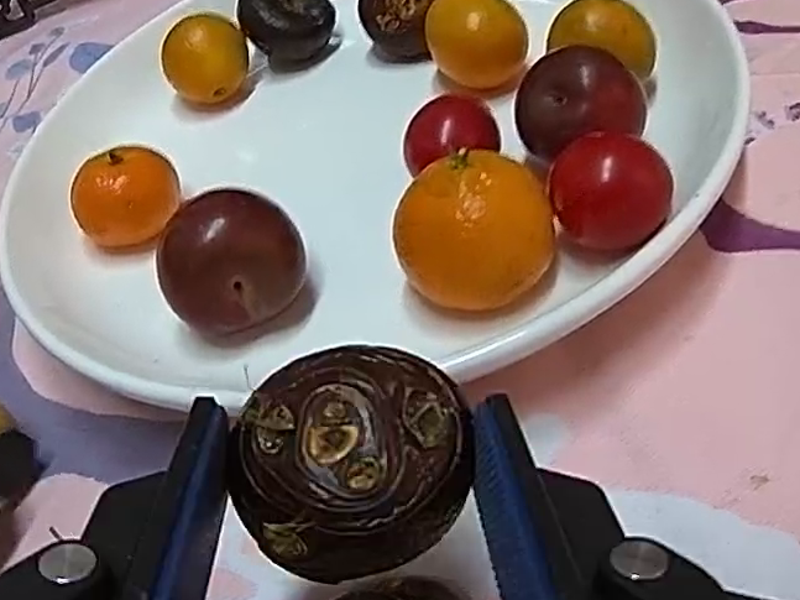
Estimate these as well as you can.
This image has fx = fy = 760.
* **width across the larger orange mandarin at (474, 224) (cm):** 4
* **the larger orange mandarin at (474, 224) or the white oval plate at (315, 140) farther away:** white oval plate
